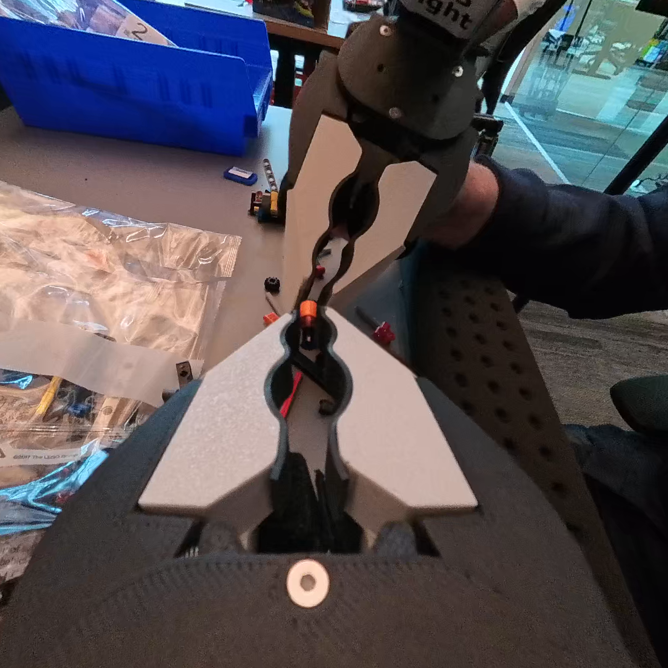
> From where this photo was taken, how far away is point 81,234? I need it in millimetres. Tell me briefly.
The estimated depth of point 81,234 from the camera is 250 mm.
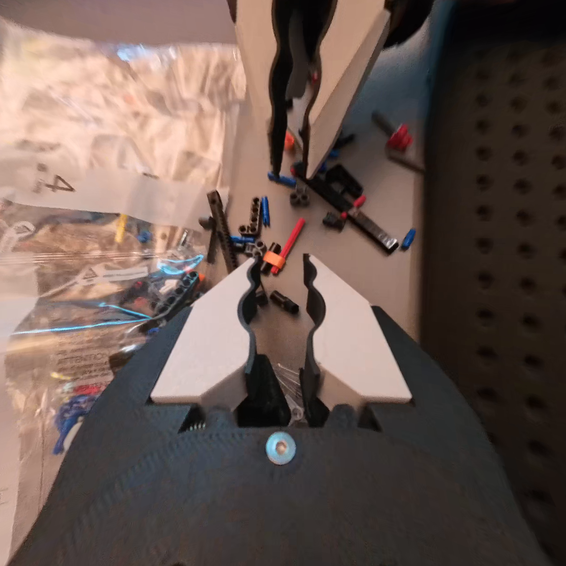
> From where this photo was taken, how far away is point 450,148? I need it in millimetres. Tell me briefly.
The estimated depth of point 450,148 from the camera is 163 mm.
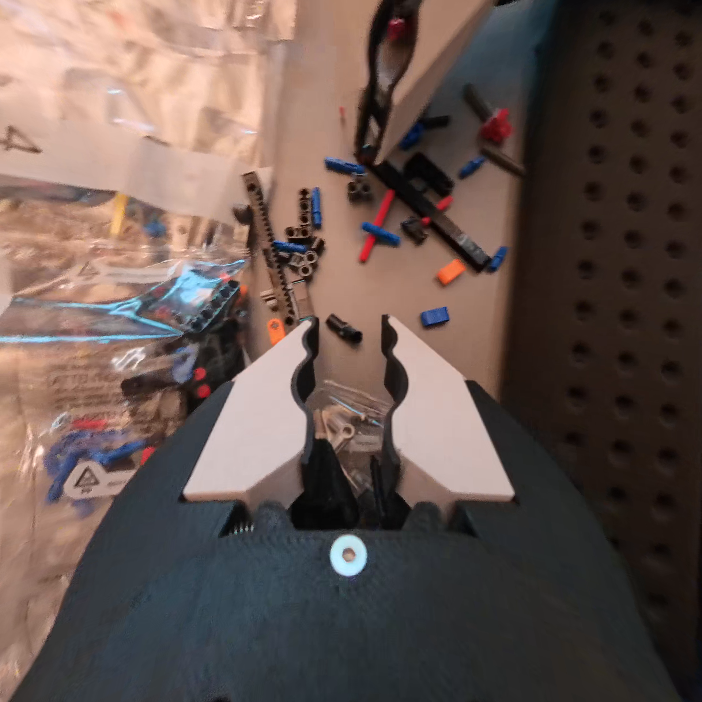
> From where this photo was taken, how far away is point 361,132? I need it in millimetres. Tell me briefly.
The estimated depth of point 361,132 from the camera is 129 mm.
